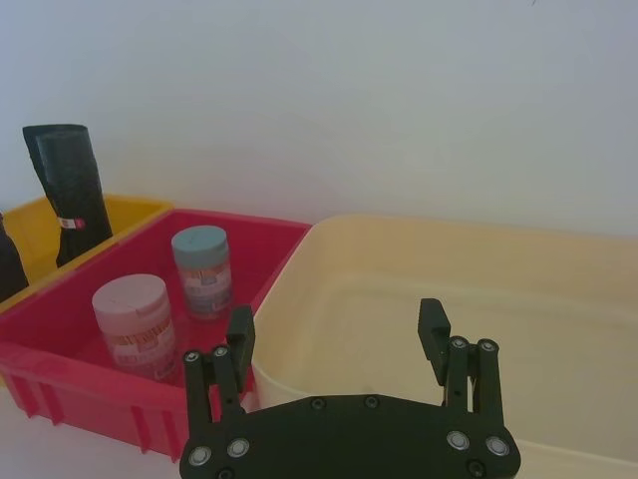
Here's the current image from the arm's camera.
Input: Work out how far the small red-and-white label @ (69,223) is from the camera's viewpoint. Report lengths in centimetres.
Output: 40.2
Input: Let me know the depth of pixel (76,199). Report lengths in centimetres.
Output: 39.1
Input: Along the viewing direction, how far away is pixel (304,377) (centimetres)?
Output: 32.4
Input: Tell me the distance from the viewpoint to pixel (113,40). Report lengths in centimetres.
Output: 42.9
